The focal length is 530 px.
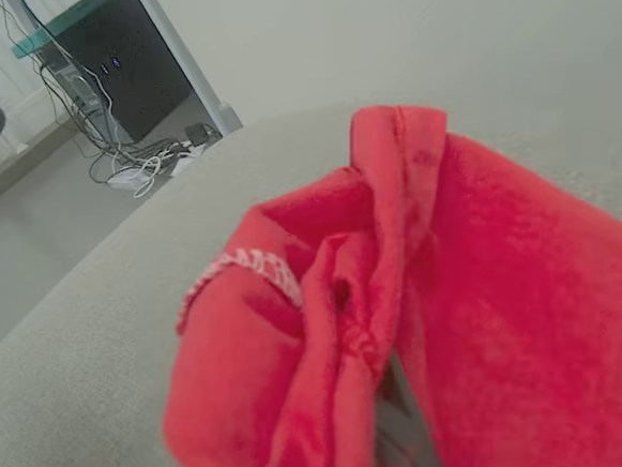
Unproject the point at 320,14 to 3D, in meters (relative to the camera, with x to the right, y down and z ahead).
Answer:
(0.014, -0.342, 0.864)

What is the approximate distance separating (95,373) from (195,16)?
857 mm

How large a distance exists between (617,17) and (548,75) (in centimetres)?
32.9

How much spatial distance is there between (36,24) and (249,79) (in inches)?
44.85

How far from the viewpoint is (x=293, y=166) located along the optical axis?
437 millimetres

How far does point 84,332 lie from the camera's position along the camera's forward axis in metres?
0.391

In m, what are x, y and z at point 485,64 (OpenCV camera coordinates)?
(0.242, -0.233, 0.751)

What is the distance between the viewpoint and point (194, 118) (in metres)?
2.063

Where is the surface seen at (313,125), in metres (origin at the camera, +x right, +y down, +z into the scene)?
(0.001, -0.101, 0.512)

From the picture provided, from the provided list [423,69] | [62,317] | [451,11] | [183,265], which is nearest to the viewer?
[183,265]

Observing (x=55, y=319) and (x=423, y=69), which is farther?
(x=423, y=69)

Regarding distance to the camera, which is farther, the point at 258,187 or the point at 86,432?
the point at 258,187

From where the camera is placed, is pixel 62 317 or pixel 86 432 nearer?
pixel 86 432

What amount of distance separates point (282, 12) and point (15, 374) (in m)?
0.710

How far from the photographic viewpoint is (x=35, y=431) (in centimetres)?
33.0

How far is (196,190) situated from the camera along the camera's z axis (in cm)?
52.1

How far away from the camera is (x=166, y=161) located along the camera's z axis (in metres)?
1.811

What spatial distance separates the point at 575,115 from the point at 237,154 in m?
0.336

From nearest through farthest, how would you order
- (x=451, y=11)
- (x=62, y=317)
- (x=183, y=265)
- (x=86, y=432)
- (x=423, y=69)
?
(x=86, y=432)
(x=183, y=265)
(x=62, y=317)
(x=451, y=11)
(x=423, y=69)

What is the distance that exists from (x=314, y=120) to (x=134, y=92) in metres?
1.800

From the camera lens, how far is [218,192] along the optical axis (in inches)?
18.94

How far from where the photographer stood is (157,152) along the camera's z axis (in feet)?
6.283

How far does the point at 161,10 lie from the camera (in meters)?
1.069
